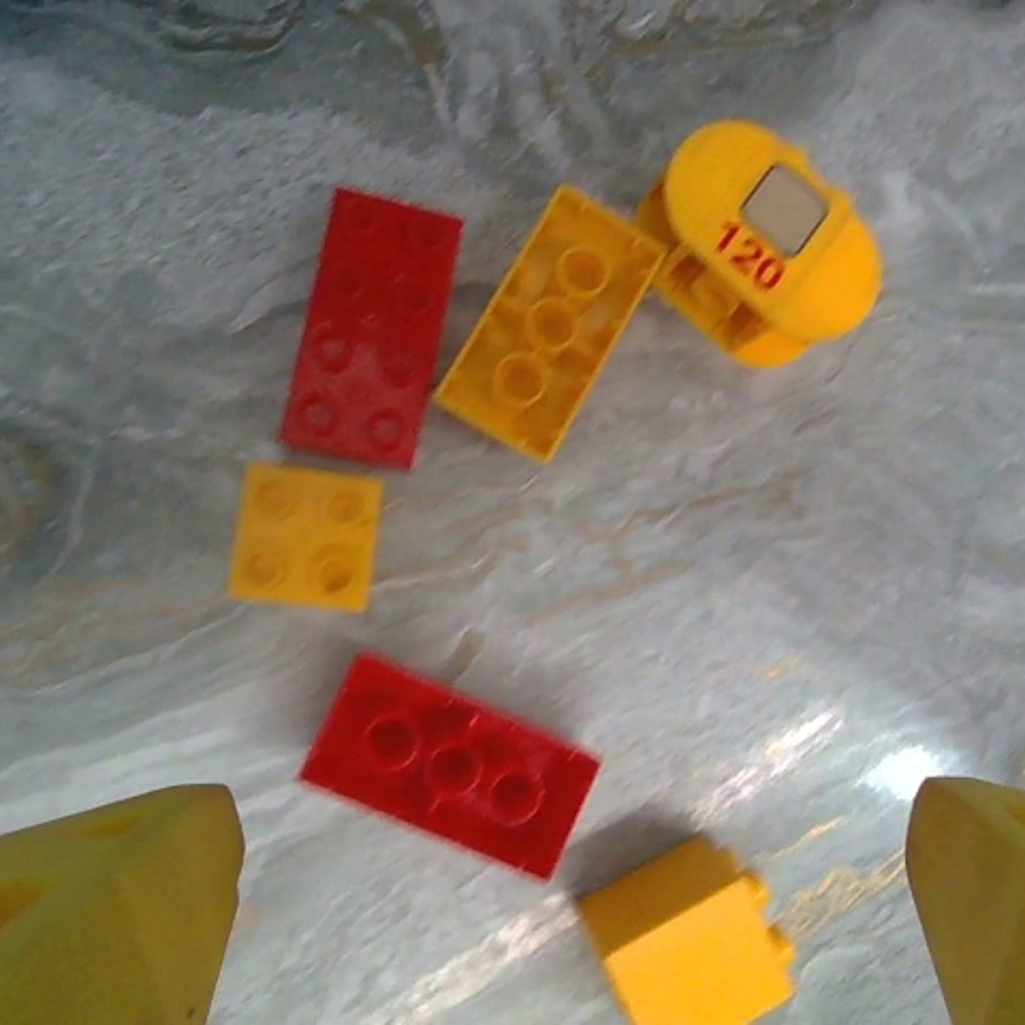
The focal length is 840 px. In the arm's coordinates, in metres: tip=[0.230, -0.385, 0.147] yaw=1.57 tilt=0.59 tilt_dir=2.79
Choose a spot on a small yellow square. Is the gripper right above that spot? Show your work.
Small yellow square: pixel (306, 534)
Spot straight below the gripper: (470, 709)
Offset right in the image ≈ -0.038 m
Offset up in the image ≈ 0.041 m
Image right, in the arm's axes = (cos(yaw), sin(yaw)) = (cos(1.57), sin(1.57)) = (0.001, 1.000)
Image up, in the arm's axes = (-sin(yaw), cos(yaw)) = (-1.000, 0.001)
Move = offset right × image right + offset up × image up = -0.038 × (0.001, 1.000) + 0.041 × (-1.000, 0.001) = (-0.041, -0.038) m
New position = tip + move = (0.230, -0.385) + (-0.041, -0.038) = (0.189, -0.423) m
Distance to move = √((-0.041)² + (-0.038)²) = 0.056 m
Lined up (within 0.02 m)? 0.056 ≥ 0.02, so no
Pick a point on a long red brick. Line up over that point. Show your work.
Long red brick: pixel (372, 325)
Spot straight below the gripper: (470, 709)
Offset right in the image ≈ -0.024 m
Offset up in the image ≈ 0.091 m
Image right, in the arm's axes = (cos(yaw), sin(yaw)) = (cos(1.57), sin(1.57)) = (0.001, 1.000)
Image up, in the arm's axes = (-sin(yaw), cos(yaw)) = (-1.000, 0.001)
Move = offset right × image right + offset up × image up = -0.024 × (0.001, 1.000) + 0.091 × (-1.000, 0.001) = (-0.091, -0.024) m
New position = tip + move = (0.230, -0.385) + (-0.091, -0.024) = (0.139, -0.409) m
Distance to move = √((-0.091)² + (-0.024)²) = 0.094 m
Lined up to begin with (within 0.02 m)? 0.094 ≥ 0.02, so no
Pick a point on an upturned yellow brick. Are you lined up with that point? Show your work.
Upturned yellow brick: pixel (549, 321)
Spot straight below the gripper: (470, 709)
Offset right in the image ≈ 0.019 m
Offset up in the image ≈ 0.095 m
Image right, in the arm's axes = (cos(yaw), sin(yaw)) = (cos(1.57), sin(1.57)) = (0.001, 1.000)
Image up, in the arm's axes = (-sin(yaw), cos(yaw)) = (-1.000, 0.001)
Move = offset right × image right + offset up × image up = 0.019 × (0.001, 1.000) + 0.095 × (-1.000, 0.001) = (-0.095, 0.019) m
New position = tip + move = (0.230, -0.385) + (-0.095, 0.019) = (0.135, -0.366) m
Distance to move = √((-0.095)² + 0.019²) = 0.097 m
Lined up (within 0.02 m)? 0.097 ≥ 0.02, so no
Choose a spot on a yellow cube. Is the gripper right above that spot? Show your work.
Yellow cube: pixel (688, 951)
Spot straight below the gripper: (470, 709)
Offset right in the image ≈ 0.050 m
Offset up in the image ≈ -0.056 m
Image right, in the arm's axes = (cos(yaw), sin(yaw)) = (cos(1.57), sin(1.57)) = (0.001, 1.000)
Image up, in the arm's axes = (-sin(yaw), cos(yaw)) = (-1.000, 0.001)
Move = offset right × image right + offset up × image up = 0.050 × (0.001, 1.000) + (-0.056) × (-1.000, 0.001) = (0.056, 0.050) m
New position = tip + move = (0.230, -0.385) + (0.056, 0.050) = (0.286, -0.335) m
Distance to move = √(0.056² + 0.050²) = 0.075 m
Lined up (within 0.02 m)? 0.075 ≥ 0.02, so no
